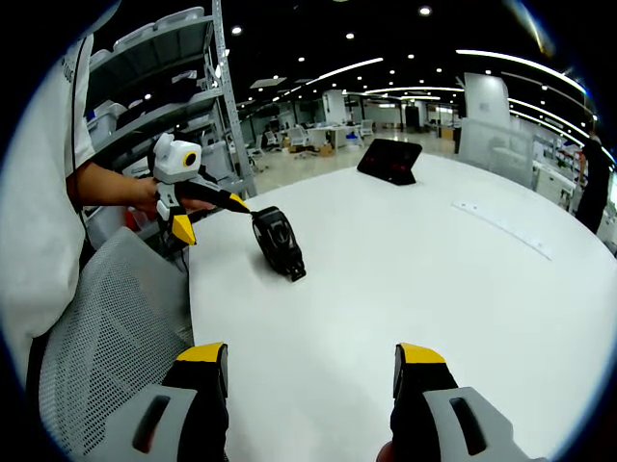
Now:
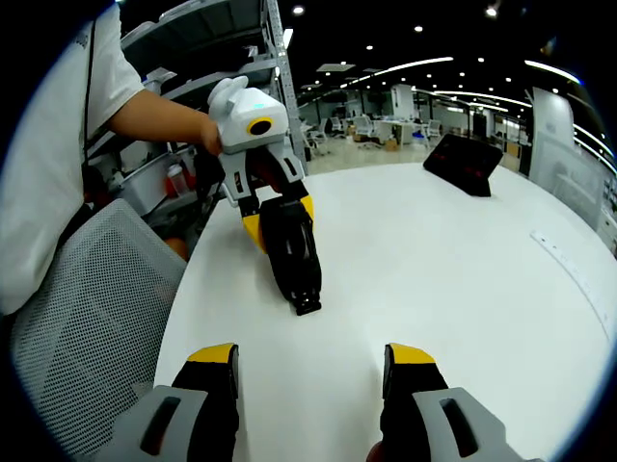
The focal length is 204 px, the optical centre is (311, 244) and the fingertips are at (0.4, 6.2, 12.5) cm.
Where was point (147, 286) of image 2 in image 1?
[159, 297]
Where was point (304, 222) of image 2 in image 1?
[285, 222]
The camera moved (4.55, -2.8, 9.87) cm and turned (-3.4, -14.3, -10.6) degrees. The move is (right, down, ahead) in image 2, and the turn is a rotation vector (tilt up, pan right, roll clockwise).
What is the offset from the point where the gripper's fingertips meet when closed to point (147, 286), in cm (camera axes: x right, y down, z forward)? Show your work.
In image 1: (159, 297)
Lens distortion: too large to triangulate
Estimated depth ≈ 20.0 cm
Right of the camera ≈ -21.4 cm
Down from the camera ≈ 5.5 cm
From the fingertips = (right, down, depth) − fingertips = (-21.4, 5.5, 20.0) − (0.4, 6.2, 12.5) = (-21.8, -0.7, 7.5) cm
Between the fingers? no
